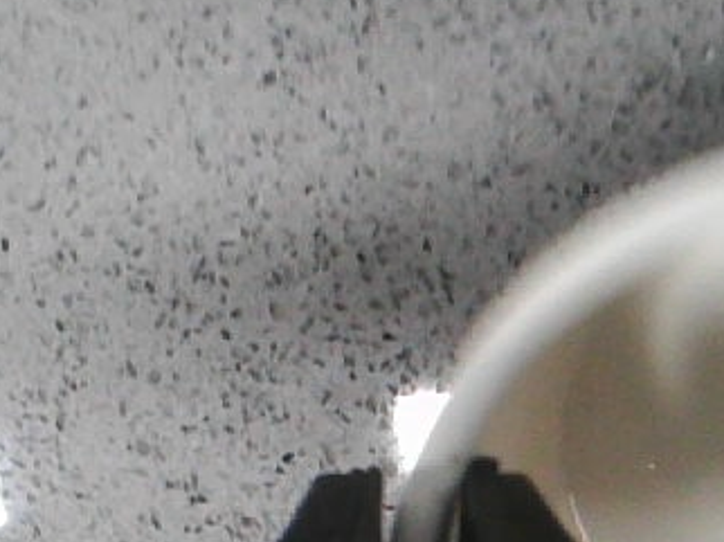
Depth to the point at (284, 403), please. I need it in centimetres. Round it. 21 cm
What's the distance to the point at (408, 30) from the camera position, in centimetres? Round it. 19 cm
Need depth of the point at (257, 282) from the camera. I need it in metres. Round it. 0.21 m
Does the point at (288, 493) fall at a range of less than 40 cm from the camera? yes
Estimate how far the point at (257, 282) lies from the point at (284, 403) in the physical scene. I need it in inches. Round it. 1 in
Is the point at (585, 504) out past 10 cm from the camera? yes
